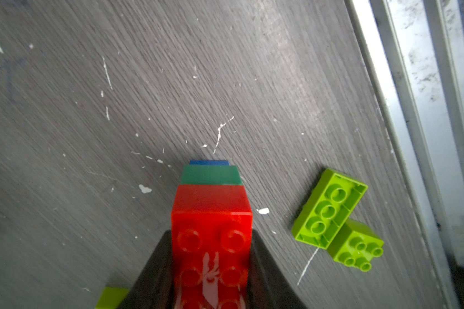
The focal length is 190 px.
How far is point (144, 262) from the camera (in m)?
0.080
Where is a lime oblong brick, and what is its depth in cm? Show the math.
Location: (338, 193)
Edges: (308, 243), (347, 176)
Apparent span = √((347 − 308)² + (243 − 176)²) = 78 px
Actual span ≈ 6.4 cm
Distance from the camera = focal length × actual span ÷ apparent span = 190 × 6.4 ÷ 78 = 15.6 cm
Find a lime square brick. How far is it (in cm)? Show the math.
Location: (356, 244)
Edges: (345, 265), (370, 229)
Apparent span = √((370 − 345)² + (265 − 229)²) = 44 px
Actual span ≈ 3.6 cm
Distance from the camera = focal length × actual span ÷ apparent span = 190 × 3.6 ÷ 44 = 15.5 cm
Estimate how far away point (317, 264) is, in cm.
18.6
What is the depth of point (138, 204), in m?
0.162
